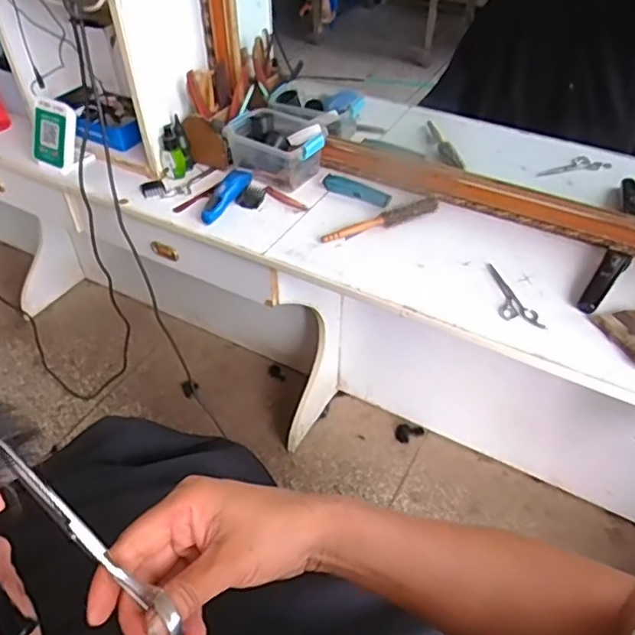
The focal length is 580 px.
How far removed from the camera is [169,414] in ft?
5.509

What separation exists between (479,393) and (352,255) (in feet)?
2.131

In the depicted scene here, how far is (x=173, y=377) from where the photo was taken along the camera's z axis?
70.92 inches

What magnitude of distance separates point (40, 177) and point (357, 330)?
85.1 centimetres

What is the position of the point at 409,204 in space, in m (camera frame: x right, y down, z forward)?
(0.179, -0.219, 1.117)

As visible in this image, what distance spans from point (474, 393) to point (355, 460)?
0.382m

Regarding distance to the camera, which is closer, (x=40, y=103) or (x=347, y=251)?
(x=347, y=251)

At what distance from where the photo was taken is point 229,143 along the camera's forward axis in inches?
47.76

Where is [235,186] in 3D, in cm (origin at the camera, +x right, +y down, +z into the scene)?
(-16.7, -26.6, 116.7)

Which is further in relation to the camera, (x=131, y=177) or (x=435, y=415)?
(x=435, y=415)

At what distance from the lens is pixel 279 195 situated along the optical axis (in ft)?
3.952

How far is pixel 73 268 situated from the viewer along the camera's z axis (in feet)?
6.865

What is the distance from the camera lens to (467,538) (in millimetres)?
348

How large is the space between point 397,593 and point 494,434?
1302 millimetres

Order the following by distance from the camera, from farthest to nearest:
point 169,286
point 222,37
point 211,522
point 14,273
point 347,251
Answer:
point 14,273 > point 169,286 > point 222,37 > point 347,251 > point 211,522

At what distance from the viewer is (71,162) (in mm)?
1256

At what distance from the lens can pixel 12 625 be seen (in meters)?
0.307

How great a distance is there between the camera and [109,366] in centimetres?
182.4

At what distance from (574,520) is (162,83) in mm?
1448

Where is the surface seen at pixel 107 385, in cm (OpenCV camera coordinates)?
(-65.0, 21.0, 178.0)

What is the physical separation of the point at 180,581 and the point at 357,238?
0.856 m

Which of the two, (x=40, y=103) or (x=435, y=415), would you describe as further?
(x=435, y=415)

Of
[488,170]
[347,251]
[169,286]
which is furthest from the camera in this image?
[169,286]
